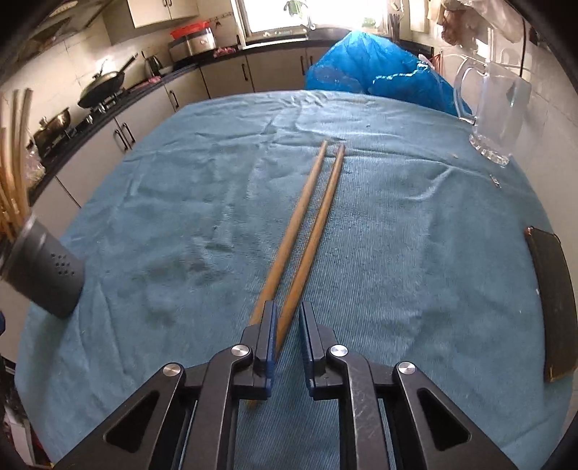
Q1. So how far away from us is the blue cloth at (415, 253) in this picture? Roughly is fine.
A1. around 140 mm

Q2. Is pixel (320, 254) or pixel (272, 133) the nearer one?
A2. pixel (320, 254)

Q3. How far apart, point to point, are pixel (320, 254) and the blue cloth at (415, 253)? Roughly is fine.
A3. around 71 mm

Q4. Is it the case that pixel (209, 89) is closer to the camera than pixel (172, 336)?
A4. no

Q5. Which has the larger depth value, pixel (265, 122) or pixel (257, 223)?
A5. pixel (265, 122)

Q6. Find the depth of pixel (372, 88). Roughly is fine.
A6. around 348 mm

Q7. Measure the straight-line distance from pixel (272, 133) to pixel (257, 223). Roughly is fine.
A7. around 152 mm

